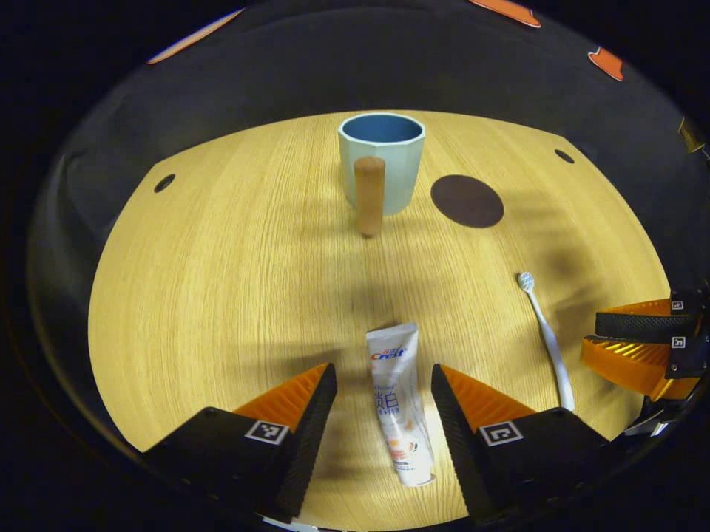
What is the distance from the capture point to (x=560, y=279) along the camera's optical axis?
18.7cm

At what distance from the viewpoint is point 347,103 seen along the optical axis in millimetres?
374

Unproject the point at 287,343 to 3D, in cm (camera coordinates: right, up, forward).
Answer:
(-5.8, -7.3, 18.4)

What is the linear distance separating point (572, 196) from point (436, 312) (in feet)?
1.128

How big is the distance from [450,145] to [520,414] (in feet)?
1.262

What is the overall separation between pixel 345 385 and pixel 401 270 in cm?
12.2

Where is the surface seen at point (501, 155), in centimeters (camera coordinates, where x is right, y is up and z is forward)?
(23.5, 21.4, 29.7)

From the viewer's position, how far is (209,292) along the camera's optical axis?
0.212m

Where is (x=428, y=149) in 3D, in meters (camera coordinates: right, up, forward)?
(0.103, 0.196, 0.297)

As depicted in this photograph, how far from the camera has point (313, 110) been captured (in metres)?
0.385

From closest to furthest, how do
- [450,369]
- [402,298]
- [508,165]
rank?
[450,369] < [402,298] < [508,165]

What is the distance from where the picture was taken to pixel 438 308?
0.188 metres

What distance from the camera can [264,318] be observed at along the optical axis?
0.196 m

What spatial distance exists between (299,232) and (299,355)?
13.7 centimetres

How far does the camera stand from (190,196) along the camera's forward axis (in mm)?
300

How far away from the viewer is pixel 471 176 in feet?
0.870

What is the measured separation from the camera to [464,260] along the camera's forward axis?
0.682ft

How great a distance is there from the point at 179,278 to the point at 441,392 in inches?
11.40

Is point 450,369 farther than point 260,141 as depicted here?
No

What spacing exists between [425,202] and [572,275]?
0.674ft

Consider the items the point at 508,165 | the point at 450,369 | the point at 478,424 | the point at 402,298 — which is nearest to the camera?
the point at 478,424

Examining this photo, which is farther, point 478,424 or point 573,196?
point 573,196
